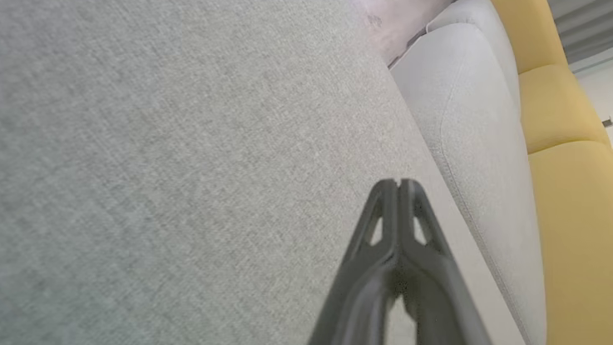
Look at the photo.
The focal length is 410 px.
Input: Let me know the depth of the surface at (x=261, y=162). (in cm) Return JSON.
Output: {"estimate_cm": 18.8}
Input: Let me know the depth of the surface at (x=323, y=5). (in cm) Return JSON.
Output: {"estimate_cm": 29.8}
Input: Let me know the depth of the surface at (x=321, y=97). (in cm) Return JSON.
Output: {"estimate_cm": 24.3}
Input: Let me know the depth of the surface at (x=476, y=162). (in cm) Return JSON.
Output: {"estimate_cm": 64.3}
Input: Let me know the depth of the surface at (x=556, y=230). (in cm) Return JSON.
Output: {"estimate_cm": 108.4}
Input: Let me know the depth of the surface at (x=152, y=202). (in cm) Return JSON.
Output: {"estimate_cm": 14.6}
